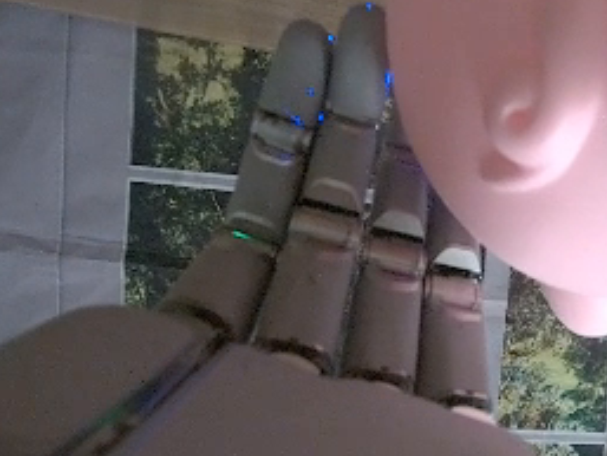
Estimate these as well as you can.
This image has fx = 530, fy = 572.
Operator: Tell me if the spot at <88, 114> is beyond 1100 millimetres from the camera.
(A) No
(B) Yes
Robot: (A)
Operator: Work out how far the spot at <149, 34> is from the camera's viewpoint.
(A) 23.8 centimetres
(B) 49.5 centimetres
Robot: (B)
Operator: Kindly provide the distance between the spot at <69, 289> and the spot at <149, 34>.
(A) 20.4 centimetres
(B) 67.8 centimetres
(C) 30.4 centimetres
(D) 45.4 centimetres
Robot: (A)
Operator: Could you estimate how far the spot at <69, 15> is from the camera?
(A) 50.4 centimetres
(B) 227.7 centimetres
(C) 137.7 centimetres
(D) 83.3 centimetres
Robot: (A)
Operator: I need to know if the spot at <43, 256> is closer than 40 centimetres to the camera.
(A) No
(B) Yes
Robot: (A)
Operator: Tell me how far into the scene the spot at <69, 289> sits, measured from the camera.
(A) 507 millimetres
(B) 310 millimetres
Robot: (A)
